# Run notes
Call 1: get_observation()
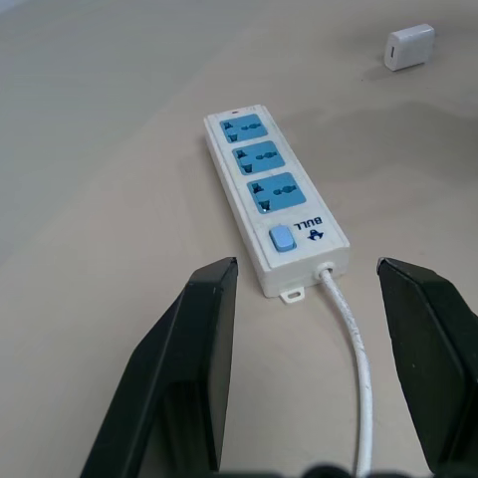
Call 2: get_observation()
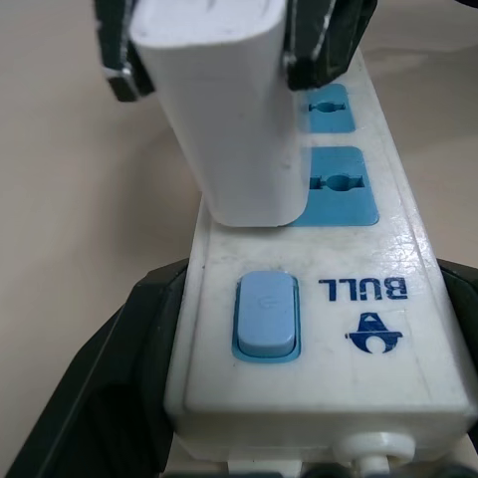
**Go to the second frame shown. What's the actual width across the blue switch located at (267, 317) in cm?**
1.3 centimetres.

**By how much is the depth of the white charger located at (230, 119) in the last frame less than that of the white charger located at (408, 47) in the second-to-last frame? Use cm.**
33.0 centimetres.

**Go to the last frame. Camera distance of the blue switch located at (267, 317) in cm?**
7.5 centimetres.

